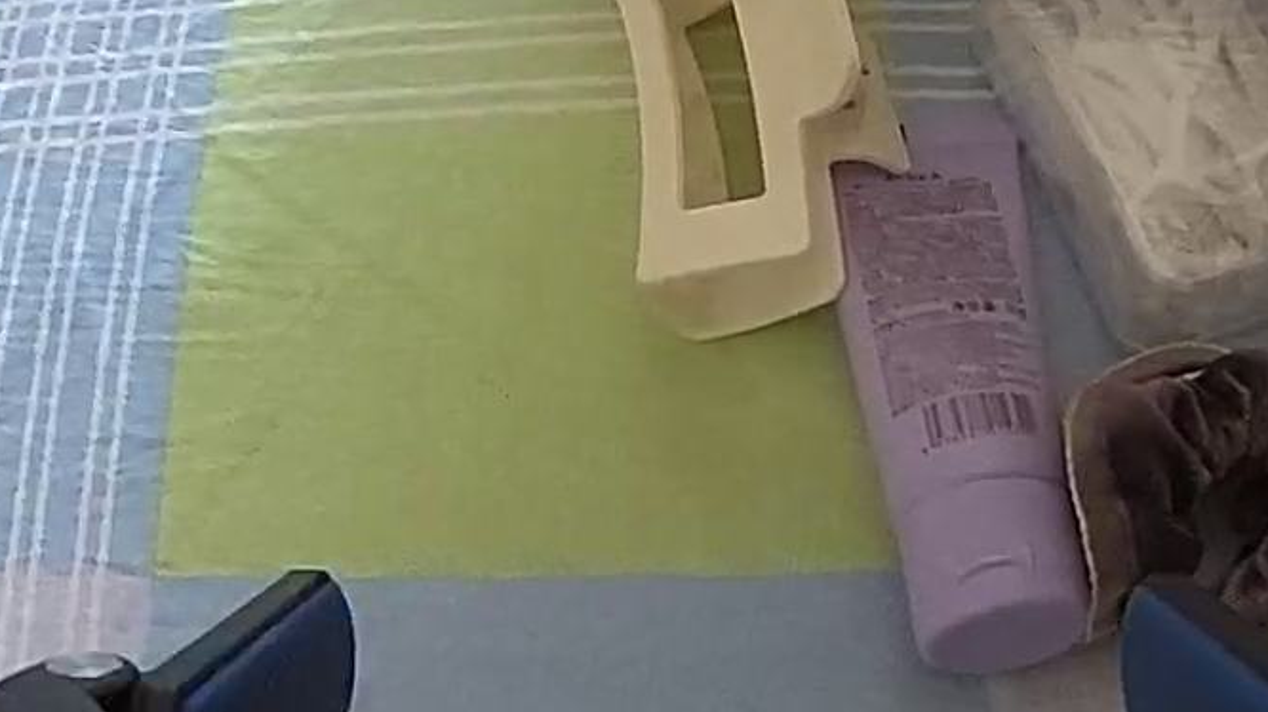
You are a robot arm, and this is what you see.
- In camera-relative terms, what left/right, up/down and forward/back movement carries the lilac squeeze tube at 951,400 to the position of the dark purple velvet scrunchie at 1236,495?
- Right by 4.4cm, down by 1.4cm and back by 1.6cm.
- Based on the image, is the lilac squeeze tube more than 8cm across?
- No.
